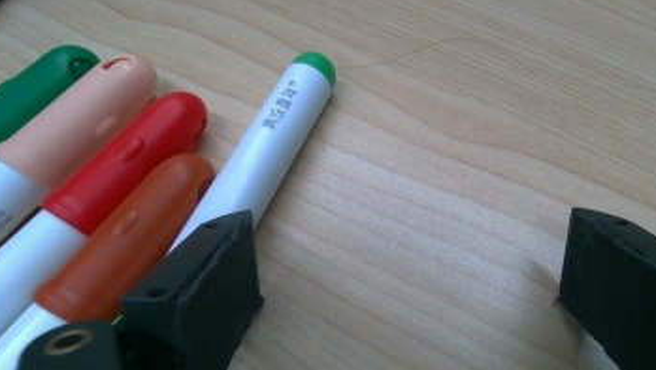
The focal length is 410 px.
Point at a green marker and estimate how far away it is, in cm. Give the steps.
Pixel: (27, 93)
Edge pixels: (7, 80), (36, 113)
Apparent span = √((36 − 7)² + (113 − 80)²) = 44 px
True span ≈ 1.2 cm
Depth = focal length × true span / apparent span = 410 × 1.2 / 44 = 11.2 cm
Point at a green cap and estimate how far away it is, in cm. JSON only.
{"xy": [310, 57], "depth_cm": 12.4}
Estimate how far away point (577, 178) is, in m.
0.120
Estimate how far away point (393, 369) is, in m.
0.095
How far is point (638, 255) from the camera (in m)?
0.067
